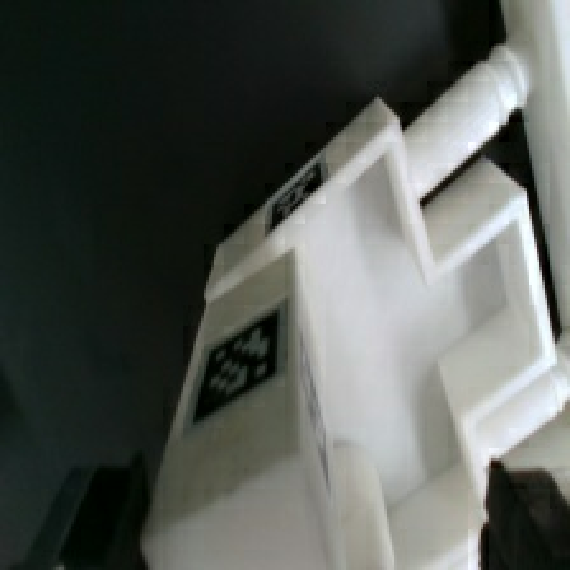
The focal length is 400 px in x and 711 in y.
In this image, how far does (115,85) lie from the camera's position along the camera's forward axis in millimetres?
149

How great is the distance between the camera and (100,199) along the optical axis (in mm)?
158

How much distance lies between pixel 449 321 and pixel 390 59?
6.4 cm

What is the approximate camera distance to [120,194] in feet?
0.517

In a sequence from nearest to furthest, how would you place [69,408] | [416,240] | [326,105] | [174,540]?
[174,540] < [416,240] < [326,105] < [69,408]

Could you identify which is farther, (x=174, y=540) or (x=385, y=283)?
(x=385, y=283)

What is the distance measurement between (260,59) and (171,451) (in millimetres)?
92

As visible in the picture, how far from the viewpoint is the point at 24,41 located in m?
0.146

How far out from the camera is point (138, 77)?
0.149 m

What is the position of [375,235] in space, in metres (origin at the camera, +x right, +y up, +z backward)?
(0.034, 0.010, -0.156)

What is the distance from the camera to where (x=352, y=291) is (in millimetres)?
161

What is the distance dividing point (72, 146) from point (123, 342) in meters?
0.048

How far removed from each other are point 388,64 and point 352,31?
0.58 inches

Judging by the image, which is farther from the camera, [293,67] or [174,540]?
[293,67]

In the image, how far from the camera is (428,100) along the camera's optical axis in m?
0.149

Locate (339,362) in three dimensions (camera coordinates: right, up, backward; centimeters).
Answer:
(2.1, -1.9, -16.8)

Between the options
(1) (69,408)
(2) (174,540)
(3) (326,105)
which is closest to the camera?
(2) (174,540)

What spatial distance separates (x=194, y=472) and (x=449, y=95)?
0.108 meters

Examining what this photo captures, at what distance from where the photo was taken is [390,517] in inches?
7.05

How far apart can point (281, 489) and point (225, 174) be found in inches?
3.95

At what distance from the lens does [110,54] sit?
5.78 inches

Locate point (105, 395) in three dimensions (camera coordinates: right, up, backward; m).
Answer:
(-0.080, -0.028, -0.176)

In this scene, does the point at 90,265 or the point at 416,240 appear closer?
the point at 416,240
